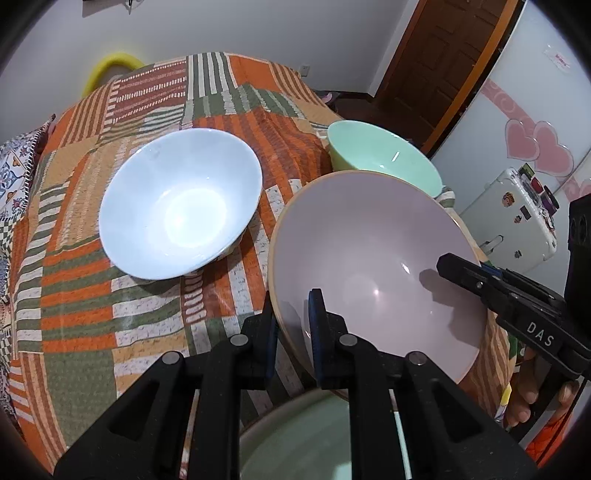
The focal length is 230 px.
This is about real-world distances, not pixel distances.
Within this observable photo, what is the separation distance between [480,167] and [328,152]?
1148mm

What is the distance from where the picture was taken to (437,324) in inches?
5.37

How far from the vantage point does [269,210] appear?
0.197 meters

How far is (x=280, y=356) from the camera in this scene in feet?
0.452

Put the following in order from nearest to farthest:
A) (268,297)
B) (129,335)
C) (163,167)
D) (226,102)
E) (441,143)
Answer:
(268,297)
(129,335)
(163,167)
(226,102)
(441,143)

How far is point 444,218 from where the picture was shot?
0.155 m

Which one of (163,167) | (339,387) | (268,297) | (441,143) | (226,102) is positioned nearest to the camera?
(339,387)

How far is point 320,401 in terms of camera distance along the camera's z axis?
0.108 m

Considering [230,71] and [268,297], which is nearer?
[268,297]

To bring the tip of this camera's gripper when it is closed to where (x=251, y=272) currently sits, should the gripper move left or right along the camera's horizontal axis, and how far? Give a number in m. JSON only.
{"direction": "left", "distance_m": 0.033}

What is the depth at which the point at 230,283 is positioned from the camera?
15.8 centimetres

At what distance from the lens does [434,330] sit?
0.135 meters

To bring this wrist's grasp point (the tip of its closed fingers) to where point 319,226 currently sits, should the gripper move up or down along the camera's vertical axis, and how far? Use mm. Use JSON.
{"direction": "up", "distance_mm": 43}

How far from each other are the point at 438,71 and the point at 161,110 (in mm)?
1945

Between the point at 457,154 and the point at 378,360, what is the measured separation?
1.354m

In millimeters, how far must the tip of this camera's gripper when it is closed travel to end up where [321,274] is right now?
28

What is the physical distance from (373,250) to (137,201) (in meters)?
0.215

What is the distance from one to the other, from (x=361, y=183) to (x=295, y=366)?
137 millimetres

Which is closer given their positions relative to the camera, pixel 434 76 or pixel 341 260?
pixel 341 260

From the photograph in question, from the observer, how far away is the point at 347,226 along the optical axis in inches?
6.49

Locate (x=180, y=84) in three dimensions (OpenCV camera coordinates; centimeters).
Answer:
(-25.5, -33.8, 36.4)

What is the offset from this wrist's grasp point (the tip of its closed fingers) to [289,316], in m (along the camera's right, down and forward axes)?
(-0.003, 0.002, -0.029)

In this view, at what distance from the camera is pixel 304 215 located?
13.9cm

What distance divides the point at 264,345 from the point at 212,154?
177 millimetres

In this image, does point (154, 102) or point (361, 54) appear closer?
point (154, 102)

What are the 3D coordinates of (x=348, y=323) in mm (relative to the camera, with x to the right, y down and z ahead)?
(36, 58, 145)

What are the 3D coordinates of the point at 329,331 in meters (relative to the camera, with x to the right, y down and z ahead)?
(0.013, 0.037, 0.084)
